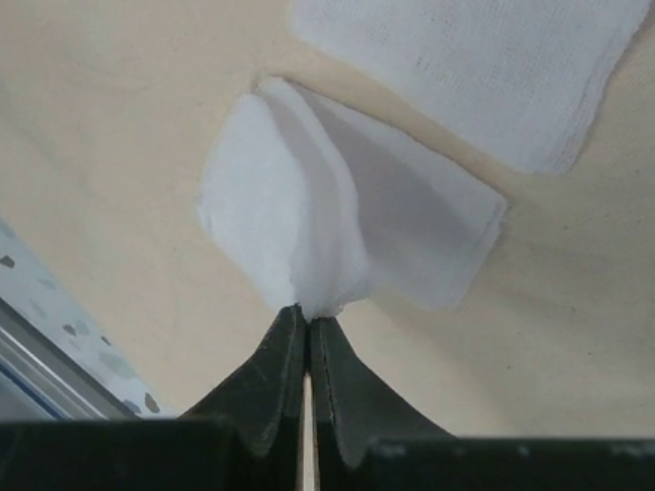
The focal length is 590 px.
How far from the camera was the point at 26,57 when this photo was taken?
0.663 ft

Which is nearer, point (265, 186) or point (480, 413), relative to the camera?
point (265, 186)

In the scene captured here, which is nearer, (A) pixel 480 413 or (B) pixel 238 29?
(B) pixel 238 29

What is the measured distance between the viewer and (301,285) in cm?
14.0

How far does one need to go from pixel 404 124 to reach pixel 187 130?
0.242ft

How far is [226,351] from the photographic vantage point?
0.825 ft

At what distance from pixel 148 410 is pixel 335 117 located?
0.843ft

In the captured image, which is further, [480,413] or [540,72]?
[480,413]

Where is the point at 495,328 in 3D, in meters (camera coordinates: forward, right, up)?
(0.168, 0.048, -0.024)

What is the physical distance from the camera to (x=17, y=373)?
0.425 metres

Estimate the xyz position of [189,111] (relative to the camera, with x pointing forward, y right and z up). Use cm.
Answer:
(17.8, -4.2, 4.1)

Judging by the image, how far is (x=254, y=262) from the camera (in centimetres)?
16.1

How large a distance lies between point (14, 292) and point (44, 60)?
0.638ft

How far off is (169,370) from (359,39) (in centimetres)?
20.8

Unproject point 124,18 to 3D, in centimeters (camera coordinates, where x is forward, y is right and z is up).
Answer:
(16.9, -5.9, 6.6)

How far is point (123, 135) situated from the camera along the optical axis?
20.0 centimetres

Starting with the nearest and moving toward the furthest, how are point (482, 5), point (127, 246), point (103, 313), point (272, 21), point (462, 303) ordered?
point (482, 5)
point (272, 21)
point (462, 303)
point (127, 246)
point (103, 313)

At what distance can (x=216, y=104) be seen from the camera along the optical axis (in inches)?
6.73

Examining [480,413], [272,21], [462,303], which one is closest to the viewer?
[272,21]

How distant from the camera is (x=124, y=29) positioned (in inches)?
6.75

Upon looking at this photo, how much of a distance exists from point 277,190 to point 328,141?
1.8 centimetres

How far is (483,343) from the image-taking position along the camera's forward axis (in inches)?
6.86

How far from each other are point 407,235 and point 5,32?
15.6 centimetres
